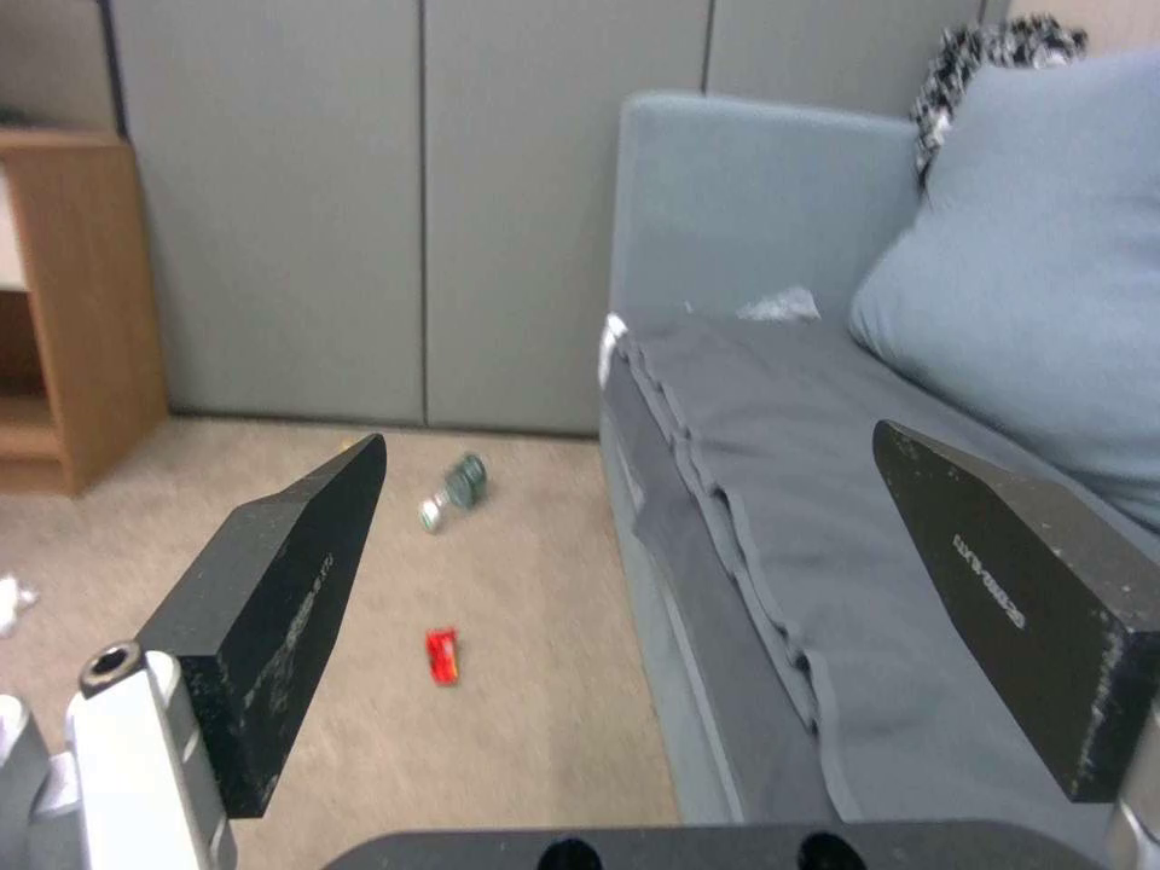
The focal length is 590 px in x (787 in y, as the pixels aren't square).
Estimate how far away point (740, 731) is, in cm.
38.5
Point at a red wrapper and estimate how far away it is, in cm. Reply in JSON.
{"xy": [441, 642], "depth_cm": 81.9}
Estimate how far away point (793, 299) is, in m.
1.12
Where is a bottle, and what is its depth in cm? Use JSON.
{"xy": [465, 485], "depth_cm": 112.2}
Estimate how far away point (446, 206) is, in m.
1.19
